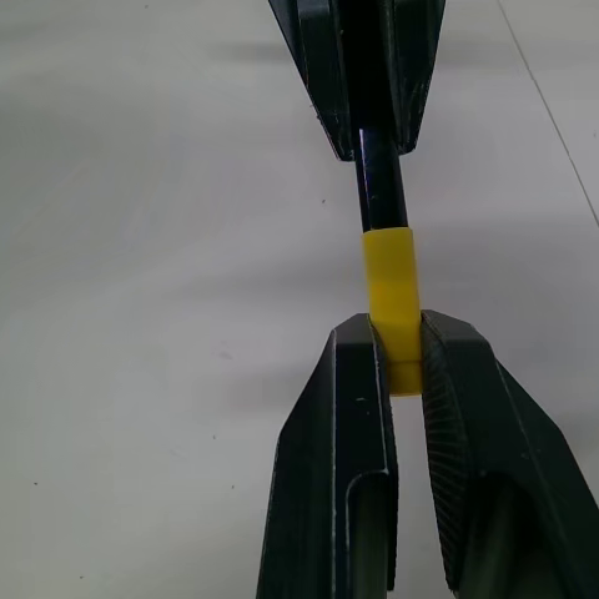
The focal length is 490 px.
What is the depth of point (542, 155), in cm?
27.2
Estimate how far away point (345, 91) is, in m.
0.09
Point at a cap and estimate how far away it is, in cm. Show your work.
Pixel: (389, 306)
Edges: (386, 229), (403, 394)
Size in the image = sqrt((403 - 386)**2 + (394 - 229)**2) = 166 px
Physical size ~ 3.1 cm
Depth = focal length * physical size / size in the image = 490 * 3.1 / 166 = 9.2 cm
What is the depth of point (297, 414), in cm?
7.1
